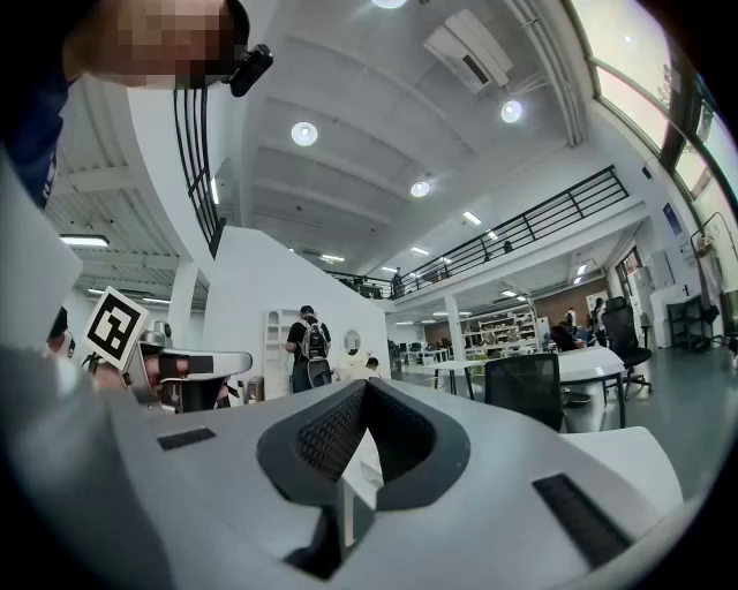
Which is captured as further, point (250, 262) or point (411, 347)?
point (411, 347)

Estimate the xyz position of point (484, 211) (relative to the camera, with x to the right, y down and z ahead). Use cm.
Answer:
(434.6, -308.7, 545.0)

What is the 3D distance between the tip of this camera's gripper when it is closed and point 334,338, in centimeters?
369.9

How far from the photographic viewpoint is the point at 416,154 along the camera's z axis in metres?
4.18

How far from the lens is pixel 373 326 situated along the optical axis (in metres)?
4.30

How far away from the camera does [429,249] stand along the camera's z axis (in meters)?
7.91

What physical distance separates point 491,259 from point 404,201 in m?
4.01

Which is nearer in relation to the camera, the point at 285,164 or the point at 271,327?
the point at 271,327

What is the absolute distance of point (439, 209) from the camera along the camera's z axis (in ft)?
18.17

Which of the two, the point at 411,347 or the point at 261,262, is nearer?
the point at 261,262

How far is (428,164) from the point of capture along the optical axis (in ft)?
14.55

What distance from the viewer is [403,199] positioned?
6.08m

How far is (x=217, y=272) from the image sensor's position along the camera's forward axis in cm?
273.9

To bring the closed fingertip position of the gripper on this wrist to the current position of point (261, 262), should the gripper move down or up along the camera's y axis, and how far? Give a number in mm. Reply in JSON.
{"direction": "up", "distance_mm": 719}

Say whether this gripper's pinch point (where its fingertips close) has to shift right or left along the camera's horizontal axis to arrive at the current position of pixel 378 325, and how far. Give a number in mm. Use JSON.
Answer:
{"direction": "right", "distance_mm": 262}

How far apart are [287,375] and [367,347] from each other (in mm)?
1930

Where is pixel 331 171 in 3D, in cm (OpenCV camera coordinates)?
(-120.4, -396.3, 486.8)

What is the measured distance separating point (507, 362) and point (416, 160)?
222.14 inches

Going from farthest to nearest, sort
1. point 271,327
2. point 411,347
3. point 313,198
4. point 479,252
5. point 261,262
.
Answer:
1. point 411,347
2. point 313,198
3. point 479,252
4. point 261,262
5. point 271,327

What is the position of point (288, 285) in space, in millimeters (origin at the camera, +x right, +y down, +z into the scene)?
(-1677, -178, 3452)

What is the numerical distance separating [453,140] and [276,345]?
21.721 ft

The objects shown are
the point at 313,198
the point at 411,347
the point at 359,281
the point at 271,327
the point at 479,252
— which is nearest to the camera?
the point at 271,327

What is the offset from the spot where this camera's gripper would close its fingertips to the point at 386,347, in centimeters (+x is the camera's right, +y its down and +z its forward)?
(46.8, 132.7, 421.9)

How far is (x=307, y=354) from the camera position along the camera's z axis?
2.05 m

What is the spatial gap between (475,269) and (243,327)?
5337 millimetres

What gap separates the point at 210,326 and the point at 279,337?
4.180 ft

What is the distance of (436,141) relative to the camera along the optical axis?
371.3cm
